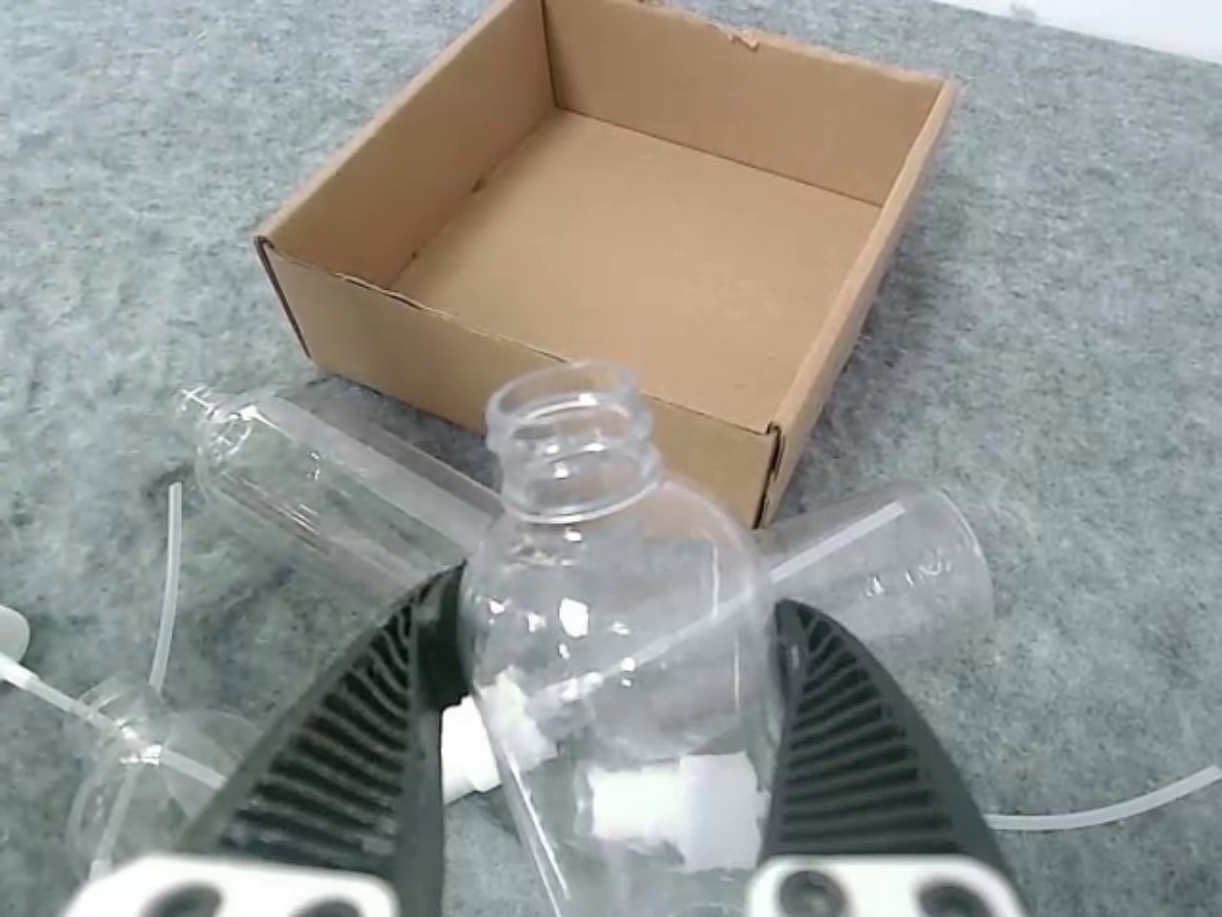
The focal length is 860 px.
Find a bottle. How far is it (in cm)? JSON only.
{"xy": [617, 600], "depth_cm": 12.3}
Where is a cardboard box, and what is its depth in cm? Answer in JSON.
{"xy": [655, 190], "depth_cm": 33.0}
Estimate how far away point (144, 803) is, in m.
0.203
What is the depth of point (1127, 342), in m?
0.270
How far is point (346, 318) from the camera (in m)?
0.255
